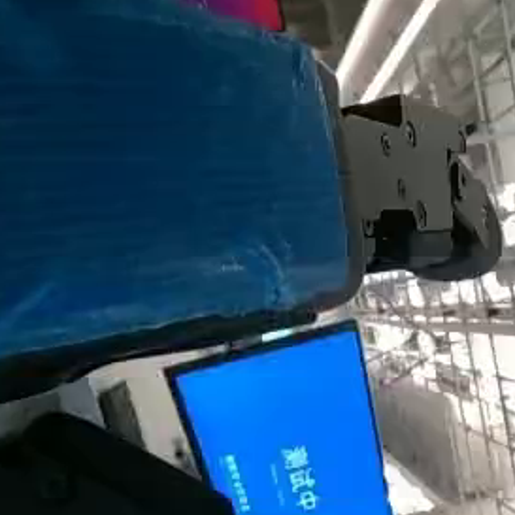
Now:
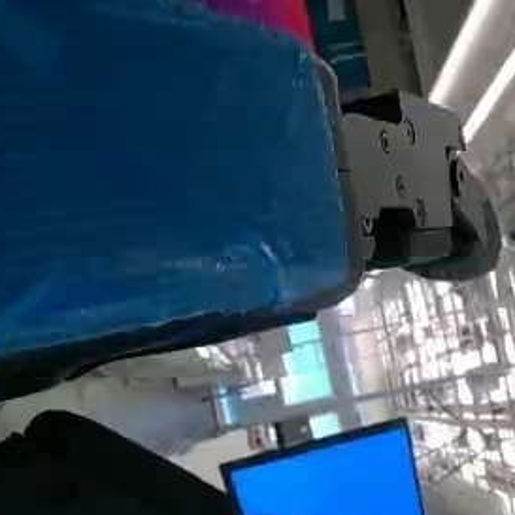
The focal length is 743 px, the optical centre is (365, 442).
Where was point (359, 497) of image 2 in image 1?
[309, 401]
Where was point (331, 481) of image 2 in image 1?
[280, 386]
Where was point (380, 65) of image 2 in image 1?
out of view
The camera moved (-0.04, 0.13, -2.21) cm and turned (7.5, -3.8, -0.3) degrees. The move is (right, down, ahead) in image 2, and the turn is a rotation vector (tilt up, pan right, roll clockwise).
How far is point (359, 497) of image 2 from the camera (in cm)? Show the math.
In image 1: (309, 401)
Lens distortion: small
Without the rotation = (309, 401) rotated by (-7.5, 3.8, 0.3) degrees = (358, 498)
Shift in x = 358 − 359 = -1 px, too small to triangulate
Estimated depth ≈ 146.6 cm
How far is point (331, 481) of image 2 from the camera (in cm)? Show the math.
In image 1: (280, 386)
Lens distortion: small
Without the rotation = (280, 386) rotated by (-7.5, 3.8, 0.3) degrees = (330, 483)
Shift in y = 483 − 481 = 2 px, too small to triangulate
Estimated depth ≈ 144.6 cm
